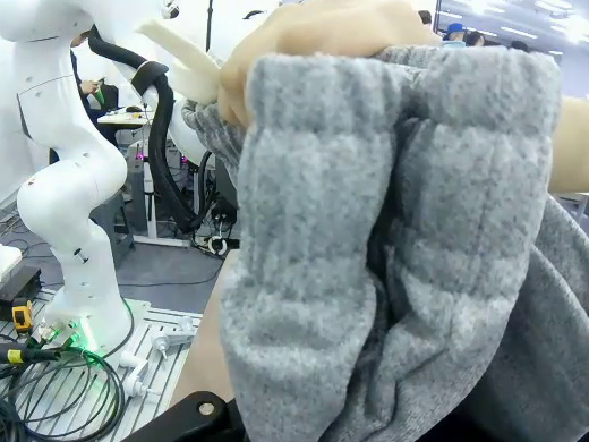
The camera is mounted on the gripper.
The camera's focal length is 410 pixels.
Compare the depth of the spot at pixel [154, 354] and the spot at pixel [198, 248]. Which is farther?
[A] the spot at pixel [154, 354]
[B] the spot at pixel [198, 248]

B

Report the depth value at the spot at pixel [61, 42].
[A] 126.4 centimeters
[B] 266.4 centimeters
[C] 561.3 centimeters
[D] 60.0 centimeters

D

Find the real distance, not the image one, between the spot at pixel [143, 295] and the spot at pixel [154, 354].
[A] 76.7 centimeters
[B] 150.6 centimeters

B

